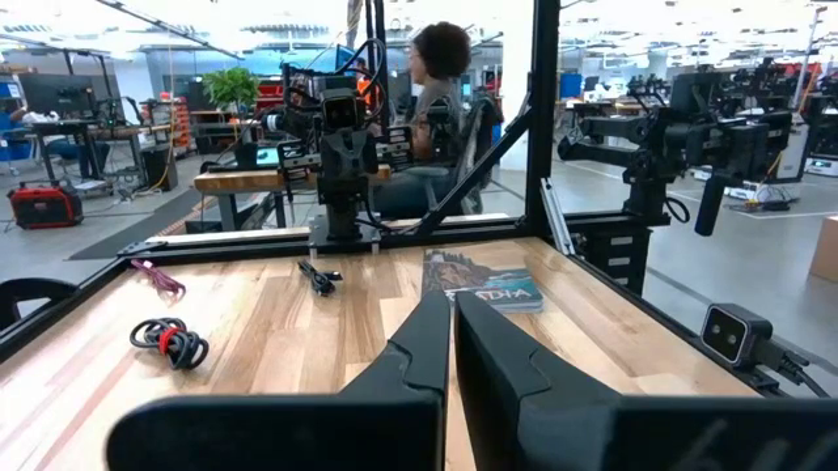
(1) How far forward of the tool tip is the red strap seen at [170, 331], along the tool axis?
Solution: Approximately 29.0 cm
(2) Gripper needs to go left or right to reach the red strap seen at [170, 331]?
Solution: Left
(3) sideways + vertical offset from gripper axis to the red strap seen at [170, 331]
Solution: Left: 27.8 cm, down: 19.1 cm
